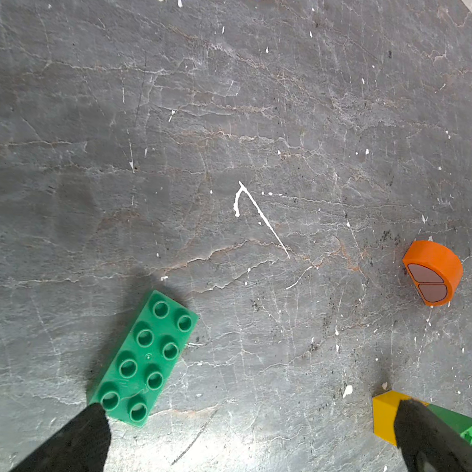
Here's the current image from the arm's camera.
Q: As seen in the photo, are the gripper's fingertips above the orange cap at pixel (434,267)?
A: No
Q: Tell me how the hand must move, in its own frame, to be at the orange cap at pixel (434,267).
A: Right by 18.0 cm, down by 5.7 cm and forward by 19.9 cm
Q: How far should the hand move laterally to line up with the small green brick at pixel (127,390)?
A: Left by 6.8 cm
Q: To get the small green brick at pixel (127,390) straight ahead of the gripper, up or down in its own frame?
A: Down
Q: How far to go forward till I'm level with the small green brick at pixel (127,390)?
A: 4.9 cm
